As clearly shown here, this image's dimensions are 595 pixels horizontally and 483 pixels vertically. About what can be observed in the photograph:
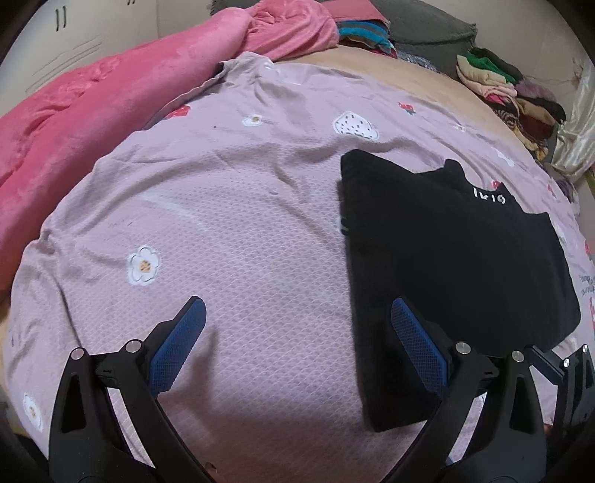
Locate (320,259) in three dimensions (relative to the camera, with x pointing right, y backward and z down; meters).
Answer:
(0.017, -0.170, 0.017)

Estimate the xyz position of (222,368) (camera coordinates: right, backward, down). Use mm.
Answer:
(-46, -119, 81)

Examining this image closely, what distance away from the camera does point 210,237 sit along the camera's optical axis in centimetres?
17.2

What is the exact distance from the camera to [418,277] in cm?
14.8

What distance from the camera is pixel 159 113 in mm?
279

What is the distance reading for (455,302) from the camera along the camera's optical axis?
13.8 cm

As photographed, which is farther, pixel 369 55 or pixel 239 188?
pixel 369 55

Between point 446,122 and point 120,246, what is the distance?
61.4cm

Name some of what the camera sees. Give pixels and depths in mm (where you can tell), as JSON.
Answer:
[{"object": "black garment", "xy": [450, 253], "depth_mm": 163}, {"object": "pink blanket", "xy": [111, 86]}, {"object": "lilac patterned sheet", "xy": [231, 207], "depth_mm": 186}, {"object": "grey cushion", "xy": [424, 26]}]

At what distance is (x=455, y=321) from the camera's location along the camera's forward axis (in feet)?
0.425

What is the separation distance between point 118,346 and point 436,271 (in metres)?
0.245

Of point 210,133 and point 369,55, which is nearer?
point 210,133

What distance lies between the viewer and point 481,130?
41.8cm

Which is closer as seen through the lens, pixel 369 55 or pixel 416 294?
pixel 416 294

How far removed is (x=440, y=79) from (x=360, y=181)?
4.597 feet

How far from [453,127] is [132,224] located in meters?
0.596

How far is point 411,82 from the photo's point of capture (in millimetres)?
656

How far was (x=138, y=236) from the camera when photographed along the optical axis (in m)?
0.166
